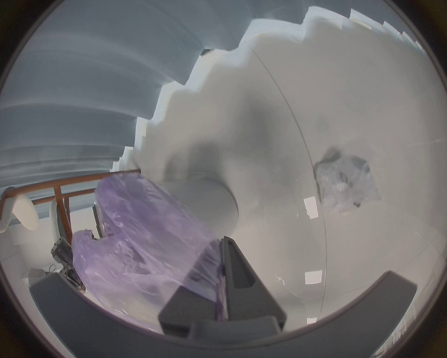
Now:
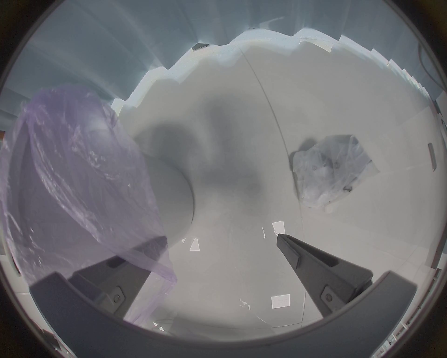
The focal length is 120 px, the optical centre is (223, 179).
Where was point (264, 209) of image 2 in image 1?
[292, 211]
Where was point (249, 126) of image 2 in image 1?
[277, 142]
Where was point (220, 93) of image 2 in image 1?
[244, 108]
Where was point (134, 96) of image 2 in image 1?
[158, 113]
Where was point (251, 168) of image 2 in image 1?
[281, 179]
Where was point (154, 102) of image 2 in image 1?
[180, 118]
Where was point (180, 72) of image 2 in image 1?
[197, 84]
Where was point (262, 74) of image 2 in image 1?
[283, 80]
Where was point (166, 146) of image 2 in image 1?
[205, 162]
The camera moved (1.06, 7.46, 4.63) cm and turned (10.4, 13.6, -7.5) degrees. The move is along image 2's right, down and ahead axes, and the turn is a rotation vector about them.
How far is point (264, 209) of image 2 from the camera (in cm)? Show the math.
Same point in image 1: (292, 211)
Lens distortion: too large to triangulate
Estimated depth ~ 19.1 cm
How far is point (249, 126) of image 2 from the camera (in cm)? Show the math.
Same point in image 1: (277, 142)
Lens distortion: too large to triangulate
Estimated depth ~ 20.3 cm
